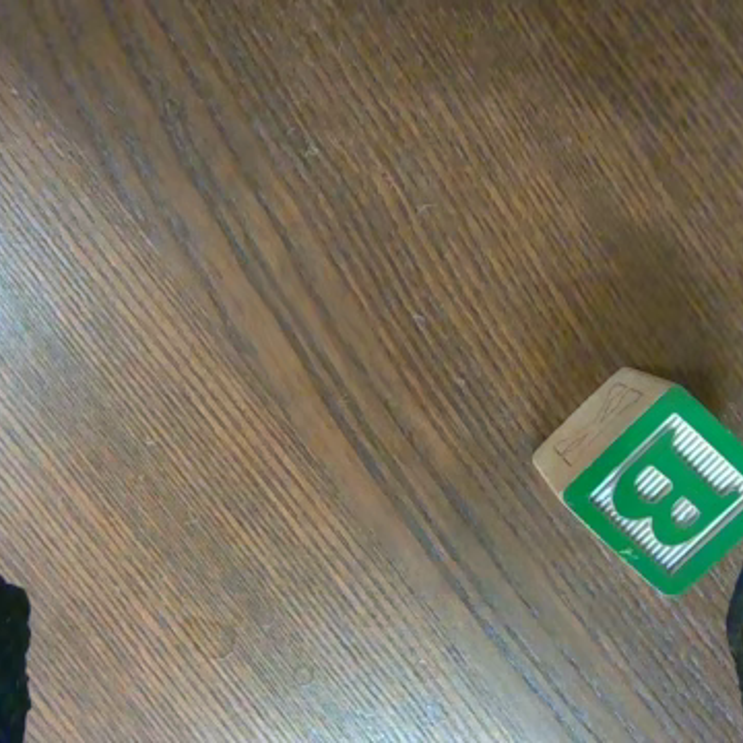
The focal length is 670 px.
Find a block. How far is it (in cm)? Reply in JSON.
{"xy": [649, 467], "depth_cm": 15.7}
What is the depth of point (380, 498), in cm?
19.1
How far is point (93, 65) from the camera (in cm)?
18.1
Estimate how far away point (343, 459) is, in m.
0.190
